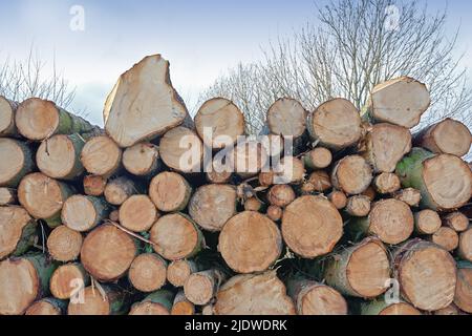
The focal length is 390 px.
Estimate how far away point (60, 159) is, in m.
2.44
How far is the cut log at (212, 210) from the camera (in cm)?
246.5
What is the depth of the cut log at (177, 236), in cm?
239.6
